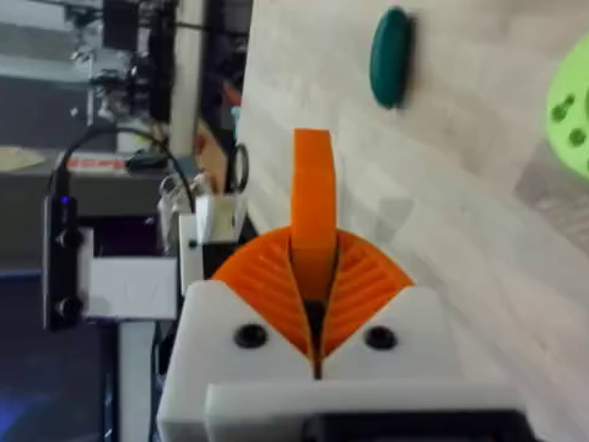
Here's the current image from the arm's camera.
How far away from the viewer does the surface at (358, 127) sit? No need to be exact. Reply in plain English.
Answer:
Estimated at 501 mm.
At what distance from the camera does the surface at (215, 92) appear? No need to be exact. Reply in plain English.
Answer:
2046 mm or so.
What's the range from the camera to the surface at (54, 47)? No need to be exact. Reply in plain English.
Answer:
Roughly 4206 mm from the viewpoint.
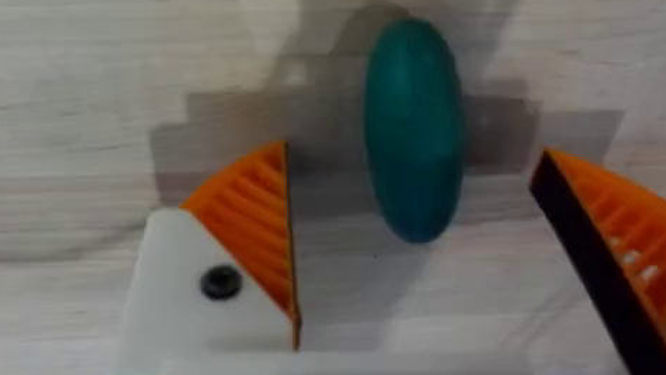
How far away from the viewer does the surface at (149, 40) sit? No need to be exact. Reply in plain English.
Answer:
Estimated at 169 mm.
At what distance from the camera does the surface at (351, 328) appear? No need to be exact. Reply in plain English.
Answer:
250 mm or so.
What's the range from the camera to the surface at (598, 2)? No need to be exact. Reply in plain English.
Answer:
Roughly 193 mm from the viewpoint.
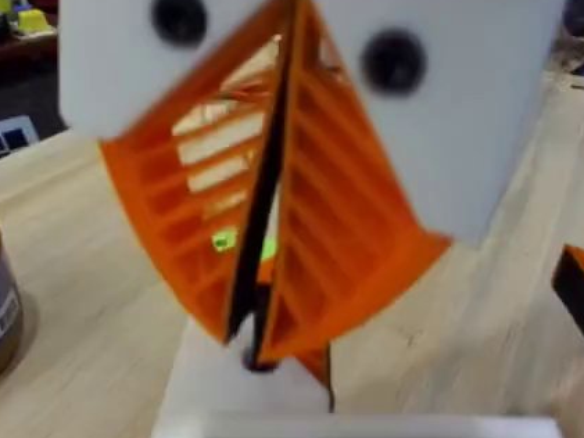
How far away from the viewer does the surface at (519, 338) sit? No need to be exact. Reply in plain English.
Answer:
Estimated at 370 mm.
At what distance from the camera does the surface at (49, 333) appear? No need to be exact. Reply in plain English.
Answer:
392 mm or so.
What's the range from the camera to the surface at (282, 402)? No need to be exact. Reply in plain English.
Answer:
Roughly 103 mm from the viewpoint.
